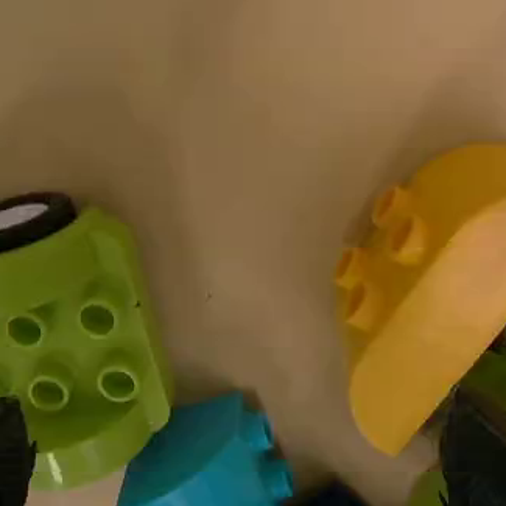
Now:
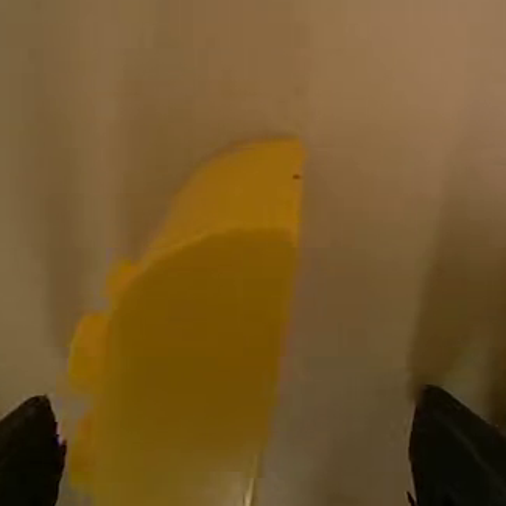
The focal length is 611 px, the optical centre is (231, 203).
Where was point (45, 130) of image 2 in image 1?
[360, 85]
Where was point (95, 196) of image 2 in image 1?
[367, 142]
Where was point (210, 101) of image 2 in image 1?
[477, 113]
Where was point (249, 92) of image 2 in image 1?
[503, 117]
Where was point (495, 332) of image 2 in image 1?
out of view
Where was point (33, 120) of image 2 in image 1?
[355, 75]
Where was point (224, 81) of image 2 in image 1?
[492, 104]
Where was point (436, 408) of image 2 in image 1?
on the gripper
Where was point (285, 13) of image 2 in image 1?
out of view
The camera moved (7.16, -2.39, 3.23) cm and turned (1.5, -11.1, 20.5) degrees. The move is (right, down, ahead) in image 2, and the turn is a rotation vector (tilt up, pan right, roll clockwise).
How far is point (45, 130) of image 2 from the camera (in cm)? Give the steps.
Same point in image 1: (360, 85)
Lens distortion: small
With the camera's turn undone = (360, 85) rotated by (-1.5, 11.1, -20.5) degrees = (436, 34)
Shift in x = 436 - 45 = 391 px
Pixels from centre = 436 - 231 = 205 px
Depth = (focal length * move right - pixels from centre * move ahead) / shift = (611 * 7.16 - 205 * 3.23) / 391 = (4374.76 - 662.15) / 391 = 3712.61 / 391 = 9.5 cm
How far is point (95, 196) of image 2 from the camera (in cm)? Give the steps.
Same point in image 1: (367, 142)
Lens distortion: small
With the camera's turn undone = (367, 142) rotated by (-1.5, 11.1, -20.5) degrees = (465, 87)
Shift in x = 465 - 95 = 370 px
Pixels from centre = 465 - 231 = 234 px
Depth = (focal length * move right - pixels from centre * move ahead) / shift = (611 * 7.16 - 234 * 3.23) / 370 = (4374.76 - 755.82) / 370 = 3618.94 / 370 = 9.8 cm
